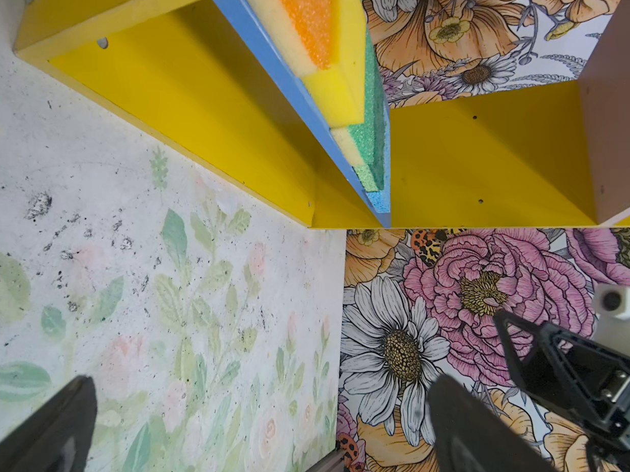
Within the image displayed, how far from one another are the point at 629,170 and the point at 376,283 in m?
0.581

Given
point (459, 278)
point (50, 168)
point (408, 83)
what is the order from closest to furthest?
point (50, 168) < point (408, 83) < point (459, 278)

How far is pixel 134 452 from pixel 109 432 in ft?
0.113

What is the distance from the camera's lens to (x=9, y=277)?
17.3 cm

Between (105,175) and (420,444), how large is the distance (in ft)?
2.757

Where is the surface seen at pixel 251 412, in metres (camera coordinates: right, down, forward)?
(-0.083, 0.203, 0.439)

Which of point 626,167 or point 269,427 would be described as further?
point 269,427

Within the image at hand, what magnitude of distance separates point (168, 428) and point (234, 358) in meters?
0.110

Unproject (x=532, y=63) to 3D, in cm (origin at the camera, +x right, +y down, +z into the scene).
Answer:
(42.4, -32.4, 72.3)

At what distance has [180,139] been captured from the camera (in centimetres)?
28.7

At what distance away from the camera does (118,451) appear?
0.249 meters

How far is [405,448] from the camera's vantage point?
32.81 inches

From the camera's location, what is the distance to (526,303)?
0.835 m

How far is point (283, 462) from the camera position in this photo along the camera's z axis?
0.537 meters

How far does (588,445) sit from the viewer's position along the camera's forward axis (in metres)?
0.415

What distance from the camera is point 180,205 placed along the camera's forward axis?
0.306 m

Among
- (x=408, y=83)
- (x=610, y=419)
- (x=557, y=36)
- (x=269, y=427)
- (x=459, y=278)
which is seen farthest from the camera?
(x=459, y=278)

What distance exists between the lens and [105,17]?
0.143 meters

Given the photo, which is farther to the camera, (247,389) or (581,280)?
(581,280)

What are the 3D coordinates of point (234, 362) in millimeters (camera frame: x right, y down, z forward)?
(-97, 136, 401)

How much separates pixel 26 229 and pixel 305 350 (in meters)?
0.498

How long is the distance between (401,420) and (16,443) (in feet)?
2.918

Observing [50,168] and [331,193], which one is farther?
[331,193]
